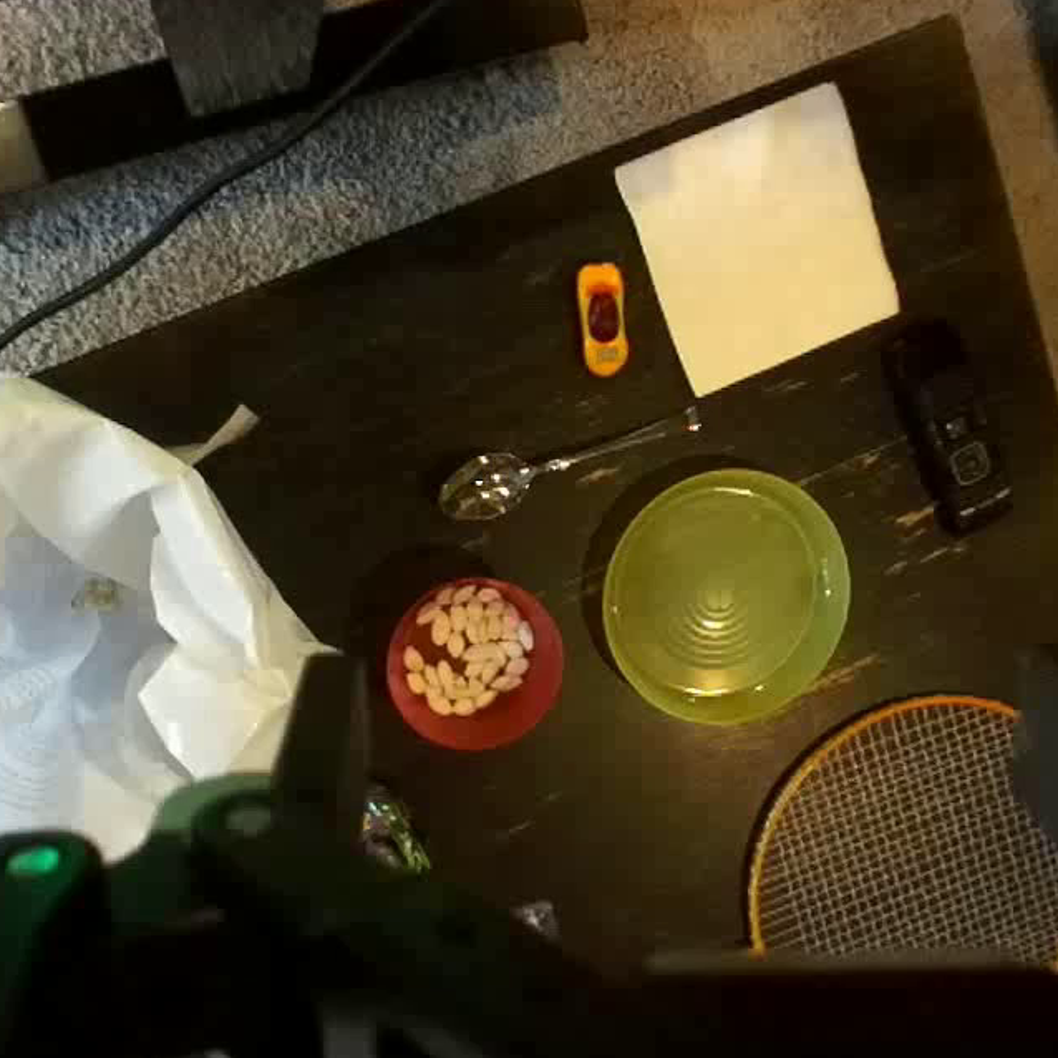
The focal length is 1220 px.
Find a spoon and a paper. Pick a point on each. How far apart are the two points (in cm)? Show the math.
Spoon: at (490, 486), depth ≈ 83.5 cm
Paper: at (747, 199), depth ≈ 83.3 cm
Difference across the image ≈ 26.4 cm
Depth difference = 83.5 - 83.3 = 0.2 cm
Total distance = √(difference across the image² + depth difference²) = √(26.4² + 0.2²) = 26.4 cm
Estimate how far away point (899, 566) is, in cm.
90.1
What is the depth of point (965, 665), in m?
0.923
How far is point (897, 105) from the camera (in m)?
0.837
